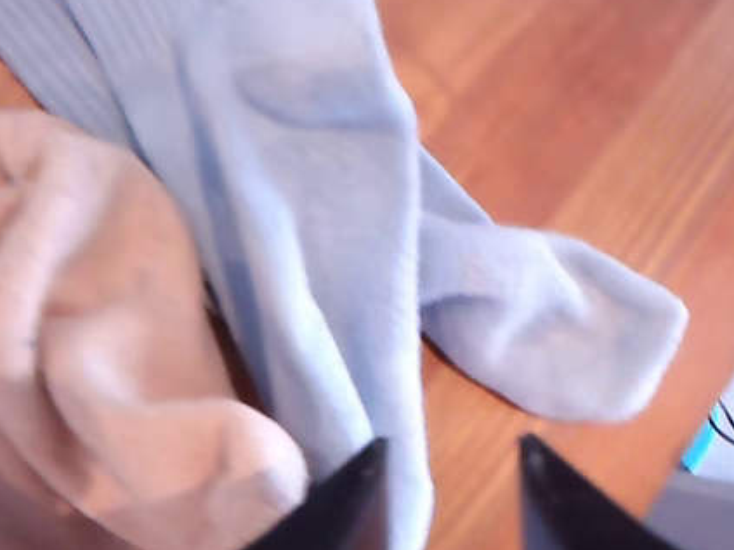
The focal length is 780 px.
For the spot at pixel column 630, row 476 versus the spot at pixel column 568, row 309, the deeper object is the spot at pixel column 630, row 476.
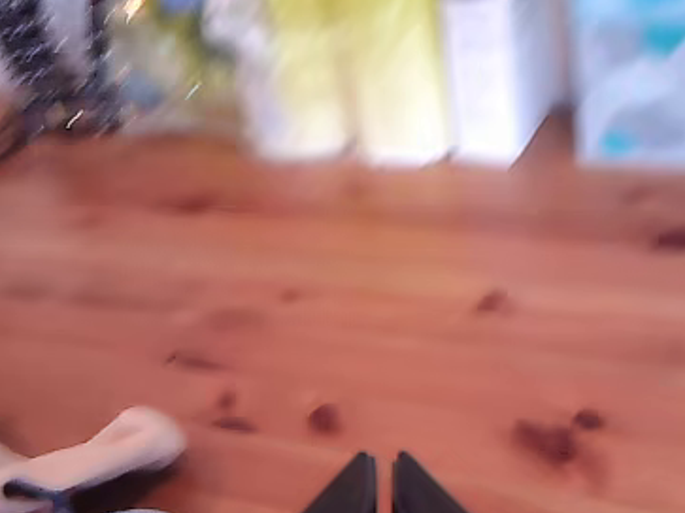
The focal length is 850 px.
For the spot at pixel column 261, row 325 versus the spot at pixel column 272, row 123, the deeper object is the spot at pixel column 272, row 123.
